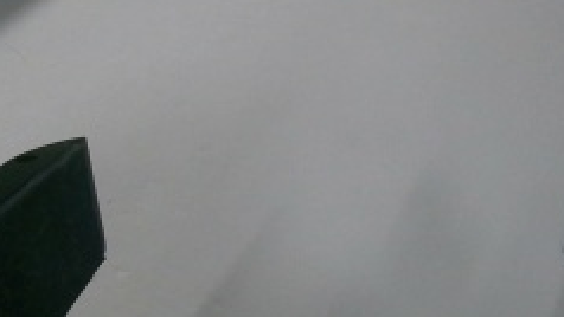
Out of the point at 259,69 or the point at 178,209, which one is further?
the point at 259,69

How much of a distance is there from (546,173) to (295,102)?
79 millimetres

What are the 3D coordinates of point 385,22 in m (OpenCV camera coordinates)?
(0.037, -0.049, 0.186)

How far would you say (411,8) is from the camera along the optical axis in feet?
0.622

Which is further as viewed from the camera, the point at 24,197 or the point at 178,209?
the point at 178,209

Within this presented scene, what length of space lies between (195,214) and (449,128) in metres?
0.082

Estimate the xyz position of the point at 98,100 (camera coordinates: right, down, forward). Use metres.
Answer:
(-0.061, -0.019, 0.173)

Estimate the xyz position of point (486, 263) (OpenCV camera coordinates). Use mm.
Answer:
(55, 28, 134)

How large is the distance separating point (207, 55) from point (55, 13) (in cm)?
6.4

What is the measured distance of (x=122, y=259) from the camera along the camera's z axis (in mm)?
141

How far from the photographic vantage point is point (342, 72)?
0.572 ft

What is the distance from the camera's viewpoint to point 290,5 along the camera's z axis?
19.4cm

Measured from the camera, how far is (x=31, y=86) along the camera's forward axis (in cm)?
17.8

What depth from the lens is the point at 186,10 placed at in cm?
19.5

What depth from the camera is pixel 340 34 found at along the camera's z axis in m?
0.184

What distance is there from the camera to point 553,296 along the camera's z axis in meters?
0.128

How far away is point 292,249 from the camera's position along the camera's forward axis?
14.0 centimetres

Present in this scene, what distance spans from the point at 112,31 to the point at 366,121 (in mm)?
99

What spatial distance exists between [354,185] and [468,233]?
3.4cm

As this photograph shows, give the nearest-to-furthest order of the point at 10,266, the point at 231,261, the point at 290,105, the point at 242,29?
1. the point at 10,266
2. the point at 231,261
3. the point at 290,105
4. the point at 242,29

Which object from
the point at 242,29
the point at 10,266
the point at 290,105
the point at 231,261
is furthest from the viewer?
the point at 242,29

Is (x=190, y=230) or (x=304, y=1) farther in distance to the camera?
(x=304, y=1)
